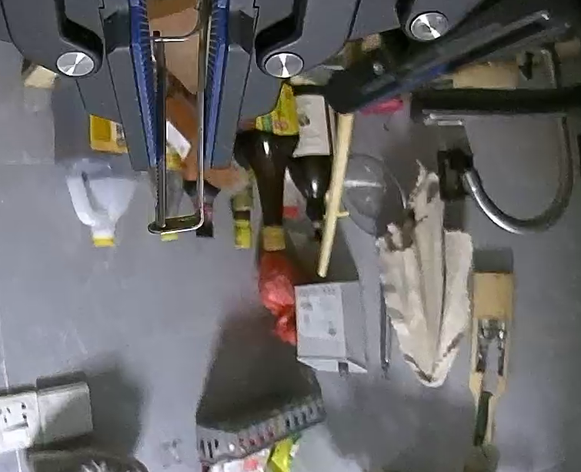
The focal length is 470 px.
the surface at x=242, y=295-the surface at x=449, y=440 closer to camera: the surface at x=449, y=440
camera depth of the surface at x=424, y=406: 0.78 m
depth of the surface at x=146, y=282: 0.75 m
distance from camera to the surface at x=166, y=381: 0.77 m
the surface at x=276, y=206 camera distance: 0.72 m
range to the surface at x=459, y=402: 0.74 m
